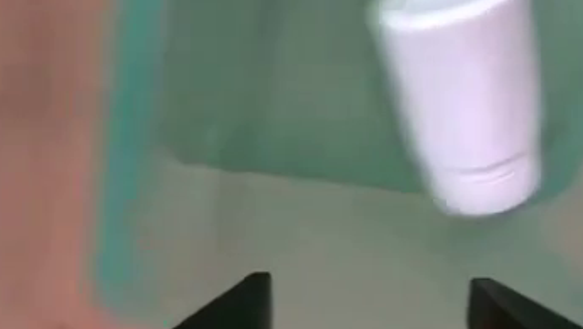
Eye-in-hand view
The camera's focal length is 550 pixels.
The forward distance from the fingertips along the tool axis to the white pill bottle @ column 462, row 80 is 6.8 centimeters.
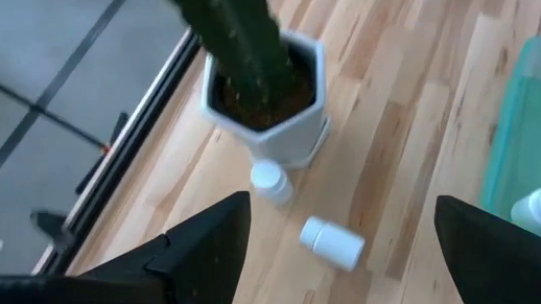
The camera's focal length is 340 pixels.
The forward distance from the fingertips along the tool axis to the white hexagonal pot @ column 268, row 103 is 24.8 centimeters.
